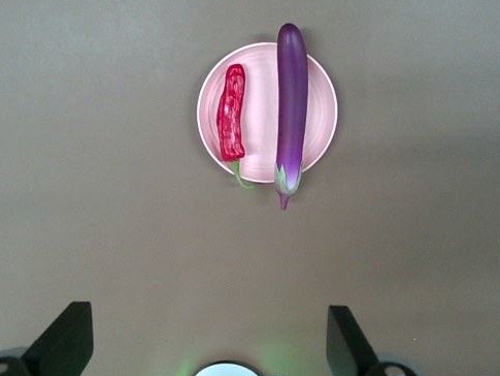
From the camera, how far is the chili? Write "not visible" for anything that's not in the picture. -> About 55.4 cm.
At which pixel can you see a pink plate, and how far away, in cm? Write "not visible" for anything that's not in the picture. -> (260, 123), 59.1 cm
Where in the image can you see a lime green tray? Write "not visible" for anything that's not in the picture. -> not visible
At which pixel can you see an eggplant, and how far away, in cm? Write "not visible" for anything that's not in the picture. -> (292, 101), 52.4 cm
